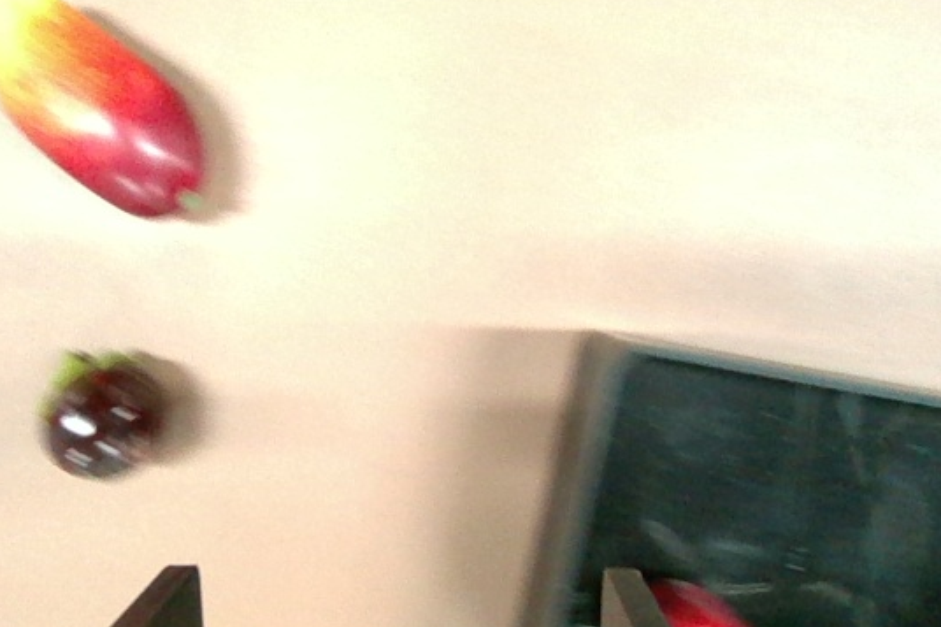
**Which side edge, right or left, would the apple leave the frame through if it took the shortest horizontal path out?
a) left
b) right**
b

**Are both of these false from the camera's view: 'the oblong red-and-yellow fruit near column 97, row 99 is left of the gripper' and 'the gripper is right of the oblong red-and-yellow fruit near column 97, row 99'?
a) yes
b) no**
b

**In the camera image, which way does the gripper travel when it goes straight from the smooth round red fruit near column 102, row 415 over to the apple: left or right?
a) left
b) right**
b

